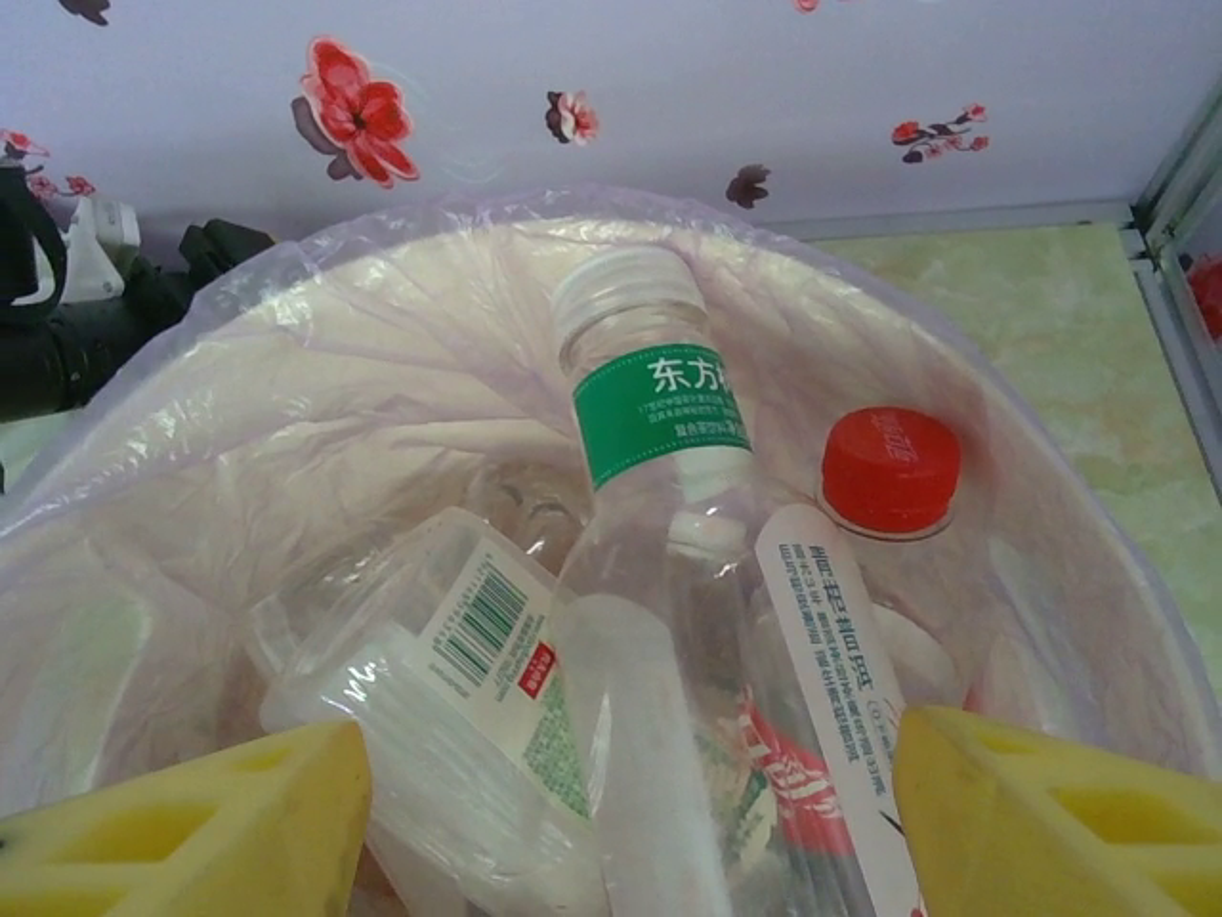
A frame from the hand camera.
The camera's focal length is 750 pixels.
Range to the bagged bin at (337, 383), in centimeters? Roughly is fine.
Estimated at 22 centimeters.
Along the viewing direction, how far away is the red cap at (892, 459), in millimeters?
Close to 165 millimeters.
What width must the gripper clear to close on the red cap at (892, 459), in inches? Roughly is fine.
Approximately 1 inch.
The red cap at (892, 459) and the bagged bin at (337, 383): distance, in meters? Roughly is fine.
0.15 meters
